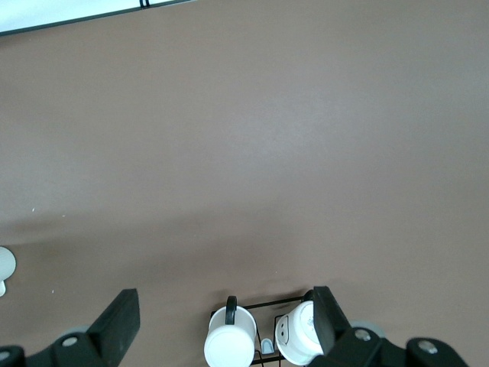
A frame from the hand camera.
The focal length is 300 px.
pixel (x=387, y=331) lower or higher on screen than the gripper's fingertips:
lower
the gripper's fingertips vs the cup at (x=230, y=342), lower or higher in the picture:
higher
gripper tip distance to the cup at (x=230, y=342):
17.0 in
